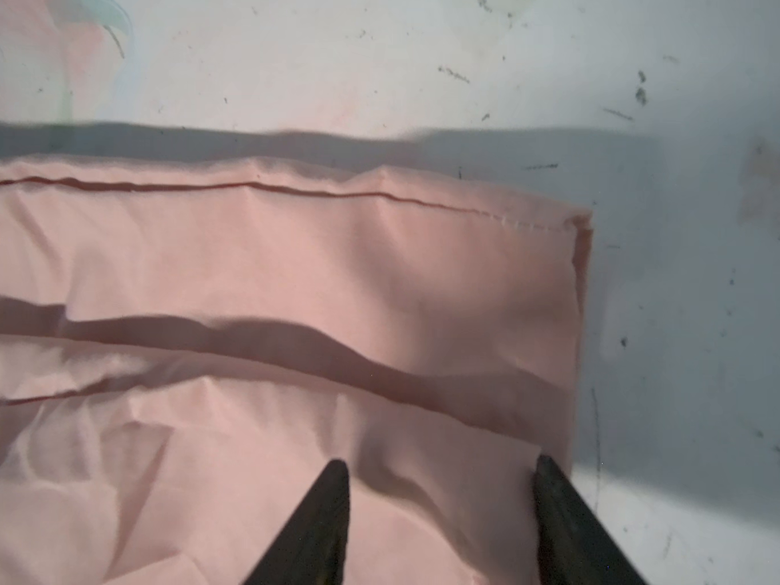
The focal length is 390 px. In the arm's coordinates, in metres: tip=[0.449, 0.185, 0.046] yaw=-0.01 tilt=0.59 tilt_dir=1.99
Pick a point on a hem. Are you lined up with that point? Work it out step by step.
Hem: at (579, 315)
Going straight down, the gripper lands at: (453, 434)
Offset right in the picture ≈ 0.038 m
Offset up in the picture ≈ 0.035 m
Picture right, in the arm's axes = (cos(yaw), sin(yaw)) = (cos(-0.01), sin(-0.01)) = (1.000, -0.010)
Picture up, in the arm's axes = (-sin(yaw), cos(yaw)) = (0.010, 1.000)
Move = offset right × picture right + offset up × picture up = 0.038 × (1.000, -0.010) + 0.035 × (0.010, 1.000) = (0.038, 0.035) m
Target = tip + move = (0.449, 0.185) + (0.038, 0.035) = (0.487, 0.220) m
Distance to move = √(0.038² + 0.035²) = 0.052 m
Lined up (within 0.02 m)? 0.052 ≥ 0.02, so no
